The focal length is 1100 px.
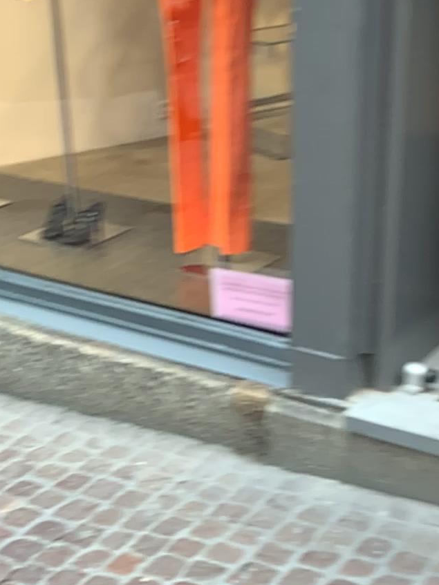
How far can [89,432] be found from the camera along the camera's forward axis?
347cm

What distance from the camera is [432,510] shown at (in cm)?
282

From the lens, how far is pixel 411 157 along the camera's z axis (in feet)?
9.78

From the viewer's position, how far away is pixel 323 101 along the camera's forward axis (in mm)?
2734

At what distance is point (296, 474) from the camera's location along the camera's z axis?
10.0ft

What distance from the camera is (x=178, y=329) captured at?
336 centimetres

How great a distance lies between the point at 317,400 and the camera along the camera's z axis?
9.82 ft

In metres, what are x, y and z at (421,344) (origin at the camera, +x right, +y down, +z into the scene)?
(0.60, 0.15, 3.25)

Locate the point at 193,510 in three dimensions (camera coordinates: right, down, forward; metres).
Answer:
(-0.07, 0.59, 2.96)

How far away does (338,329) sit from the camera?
296 centimetres

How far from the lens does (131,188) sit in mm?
4996
